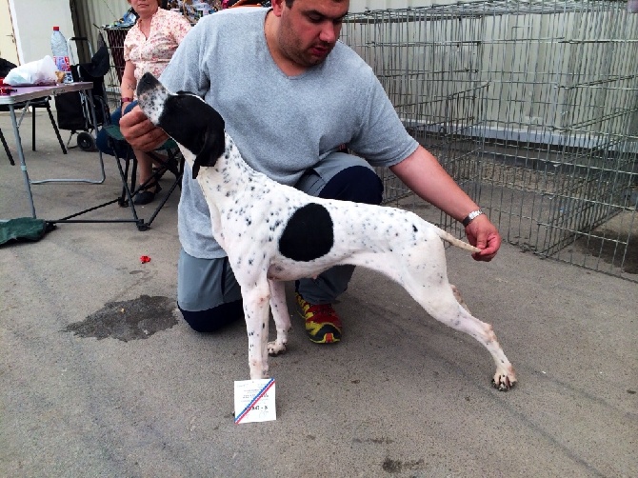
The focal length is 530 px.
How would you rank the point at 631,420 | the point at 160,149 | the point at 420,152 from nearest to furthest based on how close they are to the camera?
the point at 631,420
the point at 420,152
the point at 160,149

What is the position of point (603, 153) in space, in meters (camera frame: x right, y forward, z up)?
(1.86, 3.46, 0.56)

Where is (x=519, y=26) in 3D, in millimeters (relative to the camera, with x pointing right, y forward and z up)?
(1771, 4660, 1881)

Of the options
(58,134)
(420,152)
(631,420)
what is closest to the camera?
(631,420)

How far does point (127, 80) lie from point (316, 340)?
127 inches

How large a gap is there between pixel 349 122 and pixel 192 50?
70 centimetres

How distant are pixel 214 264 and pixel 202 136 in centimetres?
83

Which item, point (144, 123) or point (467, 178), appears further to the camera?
point (467, 178)

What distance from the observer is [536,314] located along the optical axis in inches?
106

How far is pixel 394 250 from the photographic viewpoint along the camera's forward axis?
191 centimetres

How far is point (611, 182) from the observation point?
3.66 metres

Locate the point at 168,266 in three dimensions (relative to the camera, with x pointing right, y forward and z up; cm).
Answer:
(-97, 339, -17)

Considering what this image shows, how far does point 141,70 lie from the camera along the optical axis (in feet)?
14.2

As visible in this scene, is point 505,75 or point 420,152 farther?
point 505,75

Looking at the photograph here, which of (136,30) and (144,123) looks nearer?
(144,123)

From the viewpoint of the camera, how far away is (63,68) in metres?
4.84

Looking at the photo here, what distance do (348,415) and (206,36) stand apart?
1600 mm

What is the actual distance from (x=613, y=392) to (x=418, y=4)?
4281mm

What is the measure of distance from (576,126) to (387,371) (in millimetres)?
1913

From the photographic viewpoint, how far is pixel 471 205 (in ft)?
7.03

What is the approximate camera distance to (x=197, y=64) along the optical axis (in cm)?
213

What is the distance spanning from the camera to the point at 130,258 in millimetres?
3523

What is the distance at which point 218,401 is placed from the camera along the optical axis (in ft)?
6.93
